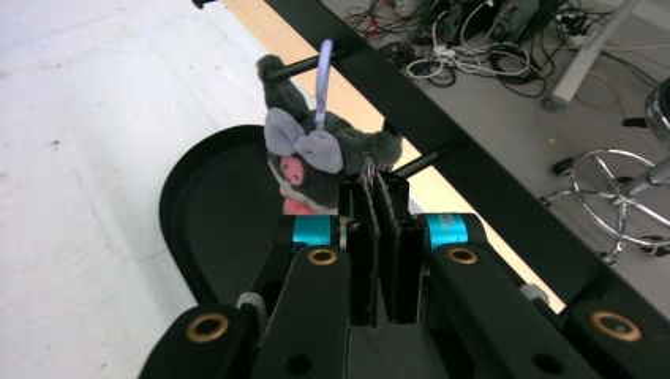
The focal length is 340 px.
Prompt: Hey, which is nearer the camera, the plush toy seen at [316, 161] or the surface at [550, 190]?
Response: the plush toy seen at [316, 161]

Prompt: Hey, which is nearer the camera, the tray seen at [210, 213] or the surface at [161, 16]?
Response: the tray seen at [210, 213]

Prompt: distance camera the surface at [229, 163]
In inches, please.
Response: about 13 in

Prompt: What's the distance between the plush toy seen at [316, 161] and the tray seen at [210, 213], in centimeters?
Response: about 17 cm

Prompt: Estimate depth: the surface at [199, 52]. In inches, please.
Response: about 16 in

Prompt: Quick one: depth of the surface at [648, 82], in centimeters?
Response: about 141 cm

